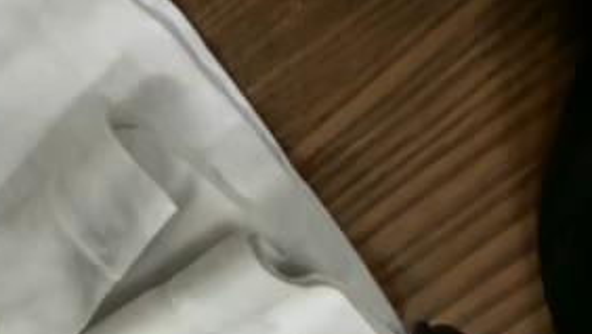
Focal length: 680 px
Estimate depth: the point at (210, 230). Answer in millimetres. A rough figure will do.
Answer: 184 millimetres, roughly.
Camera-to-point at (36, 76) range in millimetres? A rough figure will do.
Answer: The camera is 172 millimetres from the point at (36, 76).
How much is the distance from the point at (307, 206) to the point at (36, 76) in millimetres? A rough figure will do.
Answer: 79 millimetres or so.
